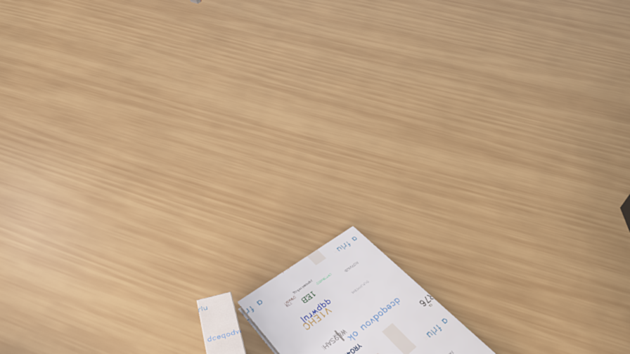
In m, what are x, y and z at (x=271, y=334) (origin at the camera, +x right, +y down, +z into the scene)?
(-0.037, 0.135, 0.432)

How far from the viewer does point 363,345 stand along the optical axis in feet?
1.407

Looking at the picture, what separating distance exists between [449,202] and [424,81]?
0.238 m

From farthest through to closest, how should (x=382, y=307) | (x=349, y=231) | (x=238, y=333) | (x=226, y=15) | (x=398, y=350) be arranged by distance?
1. (x=226, y=15)
2. (x=349, y=231)
3. (x=382, y=307)
4. (x=398, y=350)
5. (x=238, y=333)

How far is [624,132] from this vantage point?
67.4cm

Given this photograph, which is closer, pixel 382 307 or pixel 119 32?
pixel 382 307

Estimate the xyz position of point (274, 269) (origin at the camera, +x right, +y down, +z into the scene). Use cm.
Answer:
(-4.0, 9.0, 49.5)

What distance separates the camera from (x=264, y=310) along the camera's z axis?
0.449 m

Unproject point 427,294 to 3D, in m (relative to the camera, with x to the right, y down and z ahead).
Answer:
(0.104, 0.109, 0.468)

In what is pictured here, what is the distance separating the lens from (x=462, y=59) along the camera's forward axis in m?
0.786

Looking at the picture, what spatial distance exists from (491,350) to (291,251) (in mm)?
205

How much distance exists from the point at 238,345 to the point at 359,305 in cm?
13.7

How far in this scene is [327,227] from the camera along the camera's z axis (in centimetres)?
53.5

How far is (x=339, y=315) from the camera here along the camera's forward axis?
0.448 metres

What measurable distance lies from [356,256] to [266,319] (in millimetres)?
110

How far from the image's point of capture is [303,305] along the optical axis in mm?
454

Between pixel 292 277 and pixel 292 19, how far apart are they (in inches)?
20.53

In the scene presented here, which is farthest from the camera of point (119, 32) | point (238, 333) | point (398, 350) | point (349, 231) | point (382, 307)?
point (119, 32)

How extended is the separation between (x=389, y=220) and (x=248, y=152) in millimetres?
189

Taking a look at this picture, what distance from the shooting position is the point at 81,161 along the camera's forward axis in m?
0.589

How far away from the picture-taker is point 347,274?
47.9 cm

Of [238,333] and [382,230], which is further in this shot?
[382,230]

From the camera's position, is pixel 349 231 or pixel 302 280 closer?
pixel 302 280
